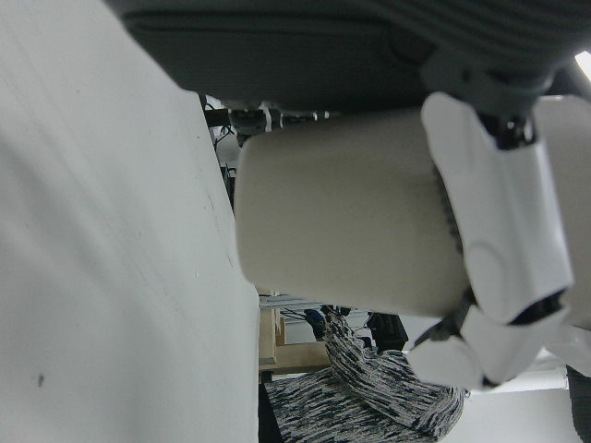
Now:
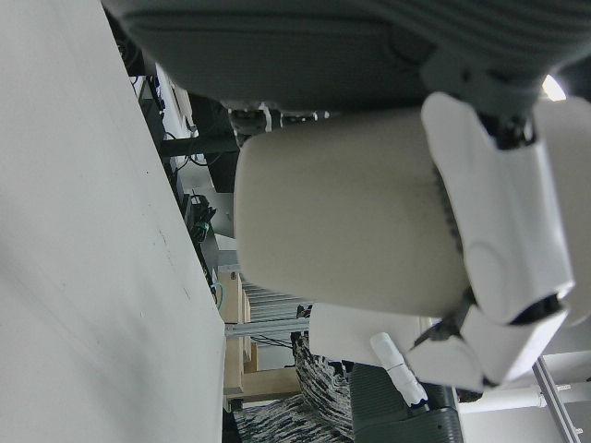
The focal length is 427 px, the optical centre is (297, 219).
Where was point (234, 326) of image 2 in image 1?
[266, 298]
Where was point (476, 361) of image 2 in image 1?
on the gripper
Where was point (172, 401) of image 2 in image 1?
[220, 361]
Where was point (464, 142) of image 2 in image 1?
on the gripper
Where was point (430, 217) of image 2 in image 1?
moved
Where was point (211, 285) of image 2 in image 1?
hidden
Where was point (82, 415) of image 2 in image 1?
[155, 360]
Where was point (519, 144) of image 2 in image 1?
on the gripper
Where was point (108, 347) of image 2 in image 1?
[173, 300]
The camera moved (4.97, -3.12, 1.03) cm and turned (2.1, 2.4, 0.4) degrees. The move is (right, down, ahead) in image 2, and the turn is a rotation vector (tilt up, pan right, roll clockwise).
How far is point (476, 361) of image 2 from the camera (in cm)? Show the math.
Same point in image 1: it moves with the camera, so can't triangulate
Estimated depth: about 9.7 cm
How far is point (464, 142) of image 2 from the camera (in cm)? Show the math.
Same point in image 1: it moves with the camera, so can't triangulate
Estimated depth: about 7.5 cm
